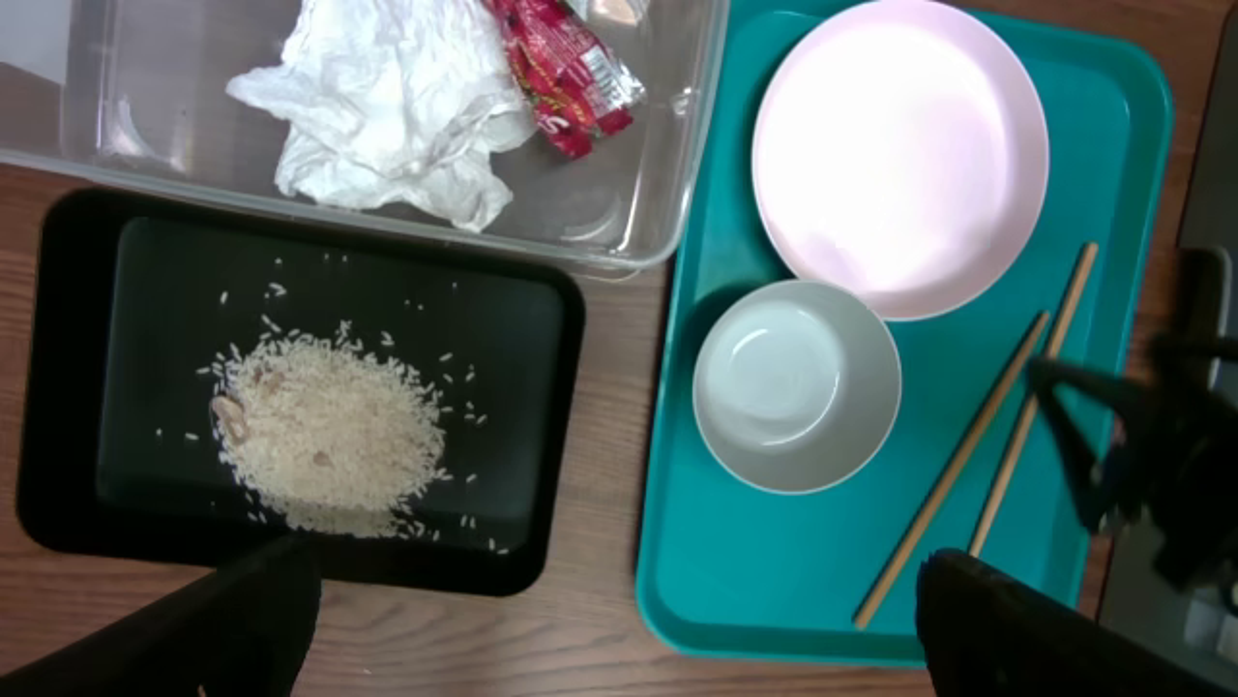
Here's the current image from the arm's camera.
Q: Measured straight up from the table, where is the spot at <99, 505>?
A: Measured up from the table, the spot at <99, 505> is at 0.000 m.
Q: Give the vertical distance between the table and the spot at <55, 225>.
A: The spot at <55, 225> is 0.036 m above the table.
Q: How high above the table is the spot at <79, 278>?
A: Measured up from the table, the spot at <79, 278> is at 0.018 m.
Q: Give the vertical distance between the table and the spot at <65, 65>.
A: The spot at <65, 65> is 0.025 m above the table.
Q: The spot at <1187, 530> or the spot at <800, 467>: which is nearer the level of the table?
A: The one that's lower is the spot at <800, 467>.
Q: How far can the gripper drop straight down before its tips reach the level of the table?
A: The tool tip's height over the table is 0.290 m.
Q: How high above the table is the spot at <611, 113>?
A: The spot at <611, 113> is 0.022 m above the table.
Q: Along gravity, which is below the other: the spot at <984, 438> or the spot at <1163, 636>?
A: The one that's lower is the spot at <984, 438>.
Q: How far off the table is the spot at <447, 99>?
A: Measured up from the table, the spot at <447, 99> is at 0.029 m.
